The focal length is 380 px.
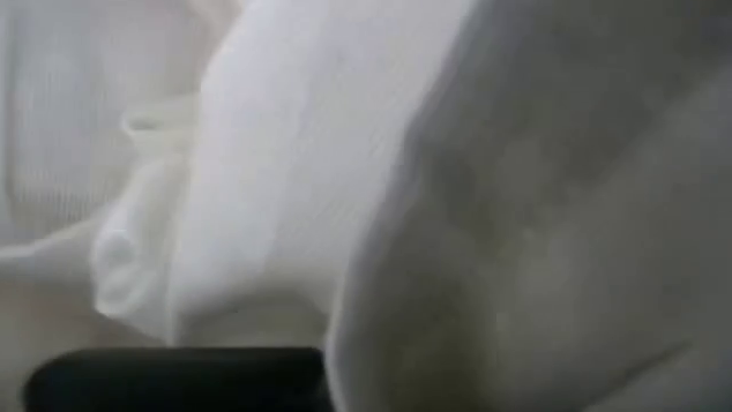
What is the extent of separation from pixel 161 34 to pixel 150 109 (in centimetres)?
4.0

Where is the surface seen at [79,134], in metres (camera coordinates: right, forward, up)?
(-0.153, 0.200, 0.038)

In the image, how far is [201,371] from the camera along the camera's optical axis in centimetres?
3.5

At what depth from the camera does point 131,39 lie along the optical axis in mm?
198

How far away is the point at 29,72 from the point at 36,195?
6.6 centimetres

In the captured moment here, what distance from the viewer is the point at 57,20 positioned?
0.649ft

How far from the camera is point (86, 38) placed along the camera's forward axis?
0.652 feet

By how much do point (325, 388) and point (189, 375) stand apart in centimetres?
1.3

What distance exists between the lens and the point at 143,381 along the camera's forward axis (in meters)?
0.036

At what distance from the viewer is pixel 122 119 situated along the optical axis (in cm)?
19.8

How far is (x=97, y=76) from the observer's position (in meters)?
0.199

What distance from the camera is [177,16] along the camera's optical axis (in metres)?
0.195

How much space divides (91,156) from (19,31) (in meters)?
0.074

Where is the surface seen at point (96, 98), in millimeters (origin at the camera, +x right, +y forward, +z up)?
(-144, 200, 57)

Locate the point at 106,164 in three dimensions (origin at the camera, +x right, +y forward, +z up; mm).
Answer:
(-137, 197, 22)

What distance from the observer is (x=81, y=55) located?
0.654ft
